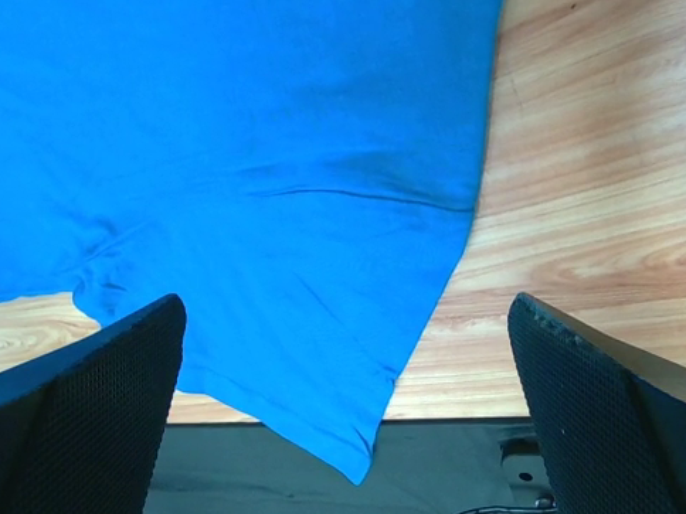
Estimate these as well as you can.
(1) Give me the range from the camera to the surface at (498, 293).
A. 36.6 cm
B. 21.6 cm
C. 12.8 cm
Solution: B
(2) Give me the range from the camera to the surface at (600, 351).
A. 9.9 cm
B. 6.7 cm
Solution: A
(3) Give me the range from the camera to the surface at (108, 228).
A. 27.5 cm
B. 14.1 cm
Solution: A
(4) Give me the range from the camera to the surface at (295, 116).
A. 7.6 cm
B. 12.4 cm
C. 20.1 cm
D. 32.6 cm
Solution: C
